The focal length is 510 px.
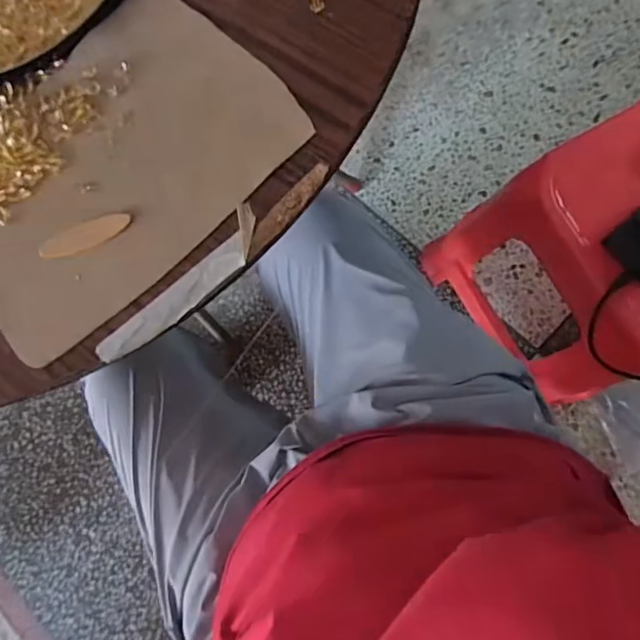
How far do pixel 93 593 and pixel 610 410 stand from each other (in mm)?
1106

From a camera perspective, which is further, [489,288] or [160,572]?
[489,288]

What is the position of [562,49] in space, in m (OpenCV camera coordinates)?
(0.512, -0.571, 1.073)

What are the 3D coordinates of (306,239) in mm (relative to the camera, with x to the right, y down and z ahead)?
(-15, -87, 544)

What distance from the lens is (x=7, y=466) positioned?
1132 millimetres

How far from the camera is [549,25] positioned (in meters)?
1.085

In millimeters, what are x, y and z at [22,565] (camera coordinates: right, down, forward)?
(-647, 531, 1105)

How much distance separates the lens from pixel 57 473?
112.0cm

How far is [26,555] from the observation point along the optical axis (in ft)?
3.630

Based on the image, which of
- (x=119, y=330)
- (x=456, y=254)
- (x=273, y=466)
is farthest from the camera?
(x=456, y=254)

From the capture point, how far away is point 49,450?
1.126 metres

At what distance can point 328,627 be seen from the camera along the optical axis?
24.6 centimetres

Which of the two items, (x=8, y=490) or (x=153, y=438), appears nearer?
(x=153, y=438)

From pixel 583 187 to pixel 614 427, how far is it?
584mm

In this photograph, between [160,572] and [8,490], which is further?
[8,490]

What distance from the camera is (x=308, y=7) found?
14.65 inches

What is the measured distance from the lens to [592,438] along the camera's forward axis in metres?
0.999

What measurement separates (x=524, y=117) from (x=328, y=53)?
856mm

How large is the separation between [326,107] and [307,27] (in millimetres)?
66

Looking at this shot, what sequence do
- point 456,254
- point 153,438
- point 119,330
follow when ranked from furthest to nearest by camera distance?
point 456,254 > point 153,438 > point 119,330

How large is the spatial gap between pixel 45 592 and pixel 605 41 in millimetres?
1658

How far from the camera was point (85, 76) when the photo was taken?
37.8cm

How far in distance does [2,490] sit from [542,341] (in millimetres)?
1201
